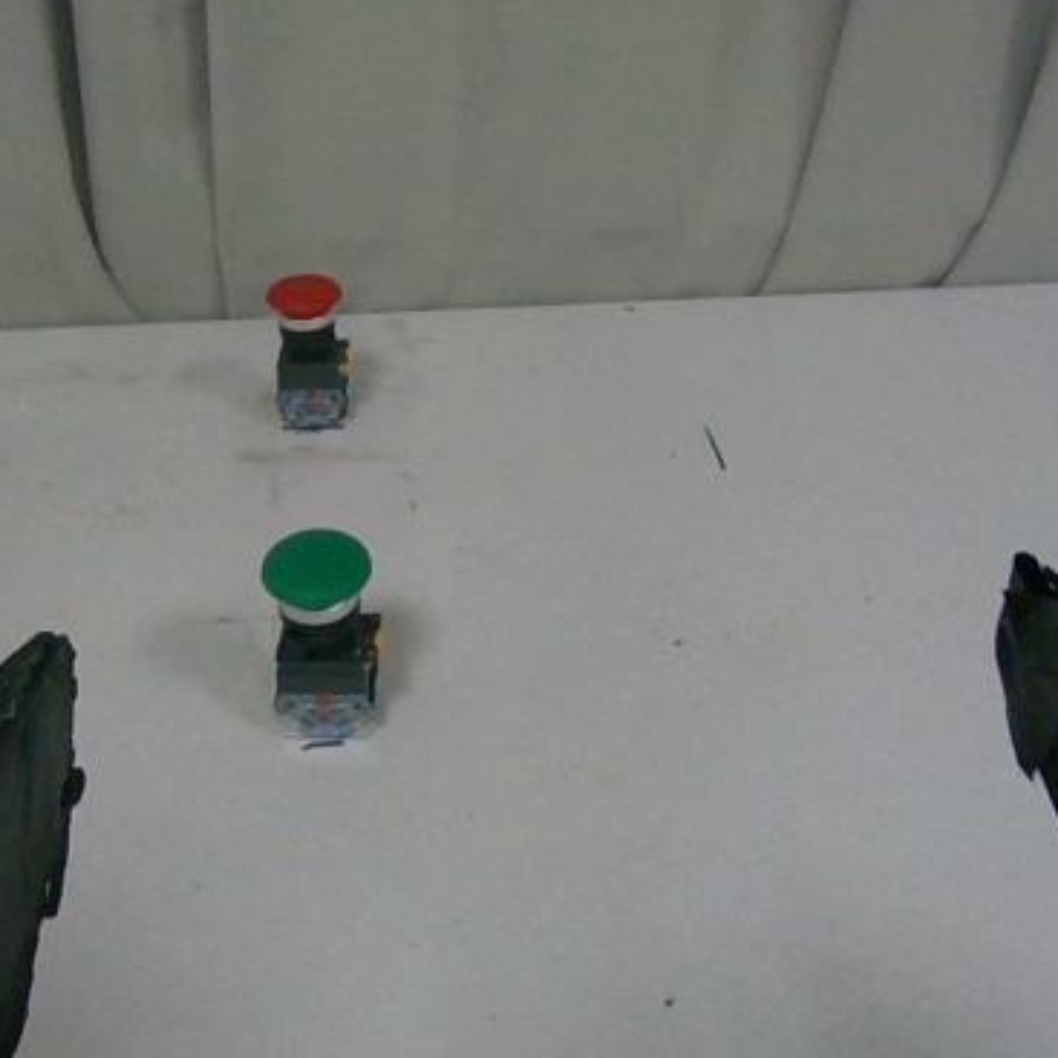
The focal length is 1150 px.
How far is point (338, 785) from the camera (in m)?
0.41
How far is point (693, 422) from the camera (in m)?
0.60
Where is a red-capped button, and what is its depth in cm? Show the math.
Location: (304, 295)
Edge pixels: (266, 296), (341, 296)
Size in pixels = 341 - 266 = 75 px
Actual size: about 3.8 cm
Depth = focal length * actual size / size in pixels = 1150 * 3.8 / 75 = 58.3 cm
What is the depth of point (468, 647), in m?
0.47
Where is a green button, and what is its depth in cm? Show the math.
Location: (318, 569)
Edge pixels: (263, 569), (370, 569)
Size in pixels = 370 - 263 = 107 px
Actual size: about 3.7 cm
Depth = focal length * actual size / size in pixels = 1150 * 3.7 / 107 = 39.8 cm
